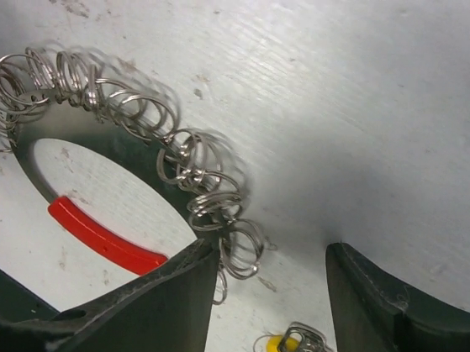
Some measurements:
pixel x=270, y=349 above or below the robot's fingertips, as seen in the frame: below
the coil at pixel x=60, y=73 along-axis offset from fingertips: 6 centimetres
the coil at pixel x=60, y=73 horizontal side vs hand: left
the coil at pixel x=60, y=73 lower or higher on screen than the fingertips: higher
